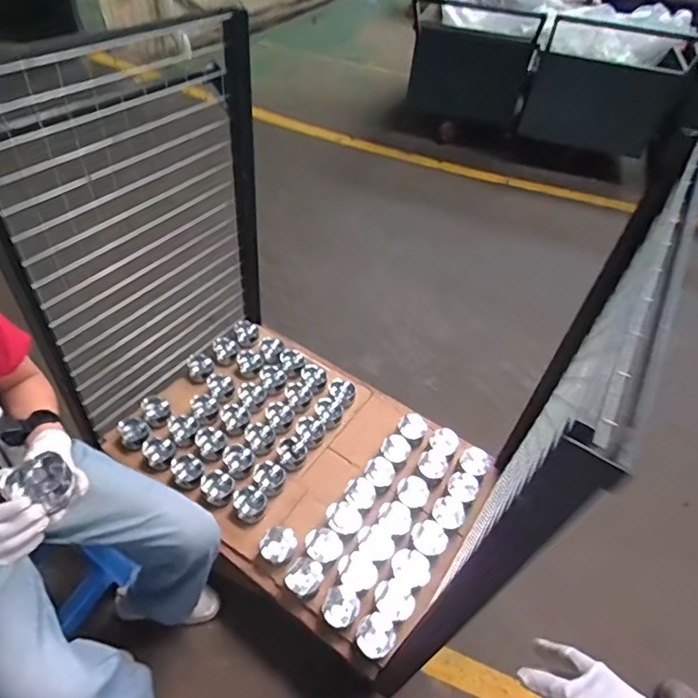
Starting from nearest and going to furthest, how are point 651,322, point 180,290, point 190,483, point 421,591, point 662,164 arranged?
point 651,322, point 662,164, point 421,591, point 190,483, point 180,290

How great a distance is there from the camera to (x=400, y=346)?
2.039 meters

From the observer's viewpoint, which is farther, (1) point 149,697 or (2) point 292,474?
(2) point 292,474

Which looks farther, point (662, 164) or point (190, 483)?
point (190, 483)

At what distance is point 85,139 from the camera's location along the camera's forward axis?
96.7 centimetres

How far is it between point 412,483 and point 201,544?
22.91 inches

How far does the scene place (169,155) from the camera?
1.180 m

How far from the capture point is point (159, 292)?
4.707 feet

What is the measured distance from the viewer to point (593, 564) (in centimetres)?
151.8

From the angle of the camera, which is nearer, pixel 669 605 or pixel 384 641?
pixel 384 641

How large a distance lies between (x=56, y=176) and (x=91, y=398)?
58.0 centimetres

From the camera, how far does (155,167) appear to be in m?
1.166

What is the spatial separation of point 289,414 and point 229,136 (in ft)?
2.581

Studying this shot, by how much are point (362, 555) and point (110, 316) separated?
34.62 inches

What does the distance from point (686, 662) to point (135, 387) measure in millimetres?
1734

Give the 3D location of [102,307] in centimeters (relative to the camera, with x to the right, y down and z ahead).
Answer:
(-62.1, -10.4, 124.6)

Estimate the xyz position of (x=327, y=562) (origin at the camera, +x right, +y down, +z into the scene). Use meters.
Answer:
(-0.054, 0.511, 1.213)

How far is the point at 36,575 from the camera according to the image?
916mm

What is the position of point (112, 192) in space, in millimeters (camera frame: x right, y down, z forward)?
(-522, -345, 1091)

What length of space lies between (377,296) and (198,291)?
0.755m

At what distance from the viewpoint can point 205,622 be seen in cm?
128.9

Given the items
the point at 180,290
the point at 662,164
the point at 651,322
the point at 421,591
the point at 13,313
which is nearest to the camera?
the point at 651,322

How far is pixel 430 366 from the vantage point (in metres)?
2.002
